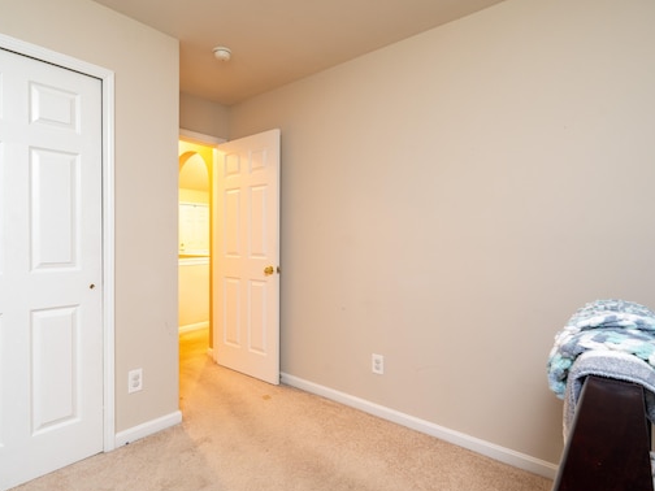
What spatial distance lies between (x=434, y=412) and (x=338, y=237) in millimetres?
1276

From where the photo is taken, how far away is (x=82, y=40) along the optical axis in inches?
72.3

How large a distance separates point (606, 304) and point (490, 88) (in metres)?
1.31

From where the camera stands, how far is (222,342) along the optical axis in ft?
10.9

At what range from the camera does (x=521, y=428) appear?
2.03m

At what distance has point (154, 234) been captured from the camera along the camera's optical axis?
2156mm

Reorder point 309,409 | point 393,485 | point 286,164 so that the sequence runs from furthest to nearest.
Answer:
point 286,164
point 309,409
point 393,485

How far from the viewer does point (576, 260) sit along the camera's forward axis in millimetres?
1916

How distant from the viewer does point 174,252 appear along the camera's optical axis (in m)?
2.27

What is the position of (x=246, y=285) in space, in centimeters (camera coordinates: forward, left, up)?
(311, 70, -33)

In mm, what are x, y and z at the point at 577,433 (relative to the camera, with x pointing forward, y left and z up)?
(593, -367, -279)

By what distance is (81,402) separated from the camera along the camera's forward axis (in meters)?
1.85

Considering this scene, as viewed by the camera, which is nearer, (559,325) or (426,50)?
(559,325)

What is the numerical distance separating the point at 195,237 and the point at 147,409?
3.45m

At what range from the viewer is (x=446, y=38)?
225cm

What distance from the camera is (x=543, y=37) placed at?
1.97 metres

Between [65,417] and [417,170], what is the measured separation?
7.84 feet

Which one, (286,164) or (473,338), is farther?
(286,164)

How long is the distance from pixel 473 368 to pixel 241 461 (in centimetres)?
137

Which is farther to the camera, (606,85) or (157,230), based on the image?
(157,230)

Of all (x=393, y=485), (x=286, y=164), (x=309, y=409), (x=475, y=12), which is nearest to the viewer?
(x=393, y=485)

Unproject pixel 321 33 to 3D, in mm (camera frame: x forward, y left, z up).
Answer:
(2270, 45, 1283)

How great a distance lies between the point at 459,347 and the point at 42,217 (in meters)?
2.32
